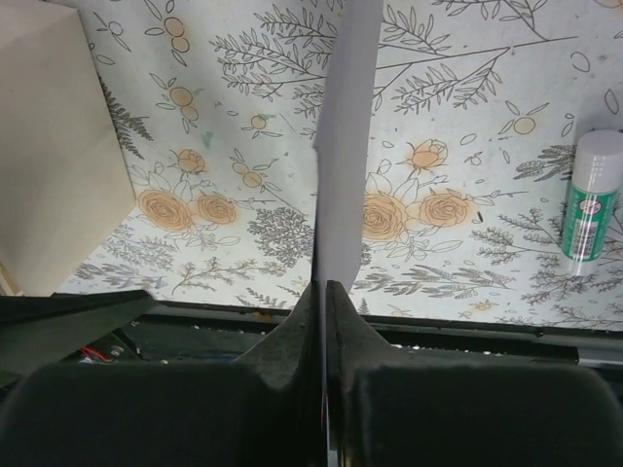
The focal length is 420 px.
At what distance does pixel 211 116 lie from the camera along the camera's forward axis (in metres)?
0.231

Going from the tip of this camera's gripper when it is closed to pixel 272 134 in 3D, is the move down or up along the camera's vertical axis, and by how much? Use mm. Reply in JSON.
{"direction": "up", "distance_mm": 74}

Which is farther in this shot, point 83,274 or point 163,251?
point 83,274

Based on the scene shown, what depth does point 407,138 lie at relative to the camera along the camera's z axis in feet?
0.696

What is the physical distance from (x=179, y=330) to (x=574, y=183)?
1.229ft

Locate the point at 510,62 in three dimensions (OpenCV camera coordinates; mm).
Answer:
(84, -72, 174)

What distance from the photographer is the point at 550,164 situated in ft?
0.666

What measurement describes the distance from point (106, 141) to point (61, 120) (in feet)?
0.122

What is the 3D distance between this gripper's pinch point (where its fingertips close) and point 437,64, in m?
0.111

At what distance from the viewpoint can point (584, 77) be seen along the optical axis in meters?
0.170

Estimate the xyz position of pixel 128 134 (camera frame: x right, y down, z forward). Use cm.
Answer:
(-10.9, -5.9, 25.5)

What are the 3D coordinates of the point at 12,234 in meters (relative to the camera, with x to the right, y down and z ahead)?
(-0.144, 0.001, 0.206)

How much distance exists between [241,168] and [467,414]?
0.235m

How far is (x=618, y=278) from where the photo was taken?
0.809 feet

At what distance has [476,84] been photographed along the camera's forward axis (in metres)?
0.184

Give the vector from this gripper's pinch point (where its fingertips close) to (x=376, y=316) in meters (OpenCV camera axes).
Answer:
(0.048, 0.048, 0.191)

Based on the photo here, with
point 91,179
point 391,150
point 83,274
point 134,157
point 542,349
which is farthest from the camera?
point 83,274

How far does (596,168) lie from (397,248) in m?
0.122

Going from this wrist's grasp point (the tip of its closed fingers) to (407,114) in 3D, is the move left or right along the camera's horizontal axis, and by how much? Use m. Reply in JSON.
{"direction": "right", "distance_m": 0.041}

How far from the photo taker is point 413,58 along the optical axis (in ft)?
0.599

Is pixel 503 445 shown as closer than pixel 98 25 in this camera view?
Yes

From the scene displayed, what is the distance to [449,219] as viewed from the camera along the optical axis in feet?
0.801

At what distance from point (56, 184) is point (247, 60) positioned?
0.118m

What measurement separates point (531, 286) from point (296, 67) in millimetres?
201

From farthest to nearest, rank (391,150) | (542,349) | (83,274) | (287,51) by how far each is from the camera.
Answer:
(83,274) → (542,349) → (391,150) → (287,51)

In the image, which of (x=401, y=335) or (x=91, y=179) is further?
(x=401, y=335)

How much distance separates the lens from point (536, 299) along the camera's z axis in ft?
0.906
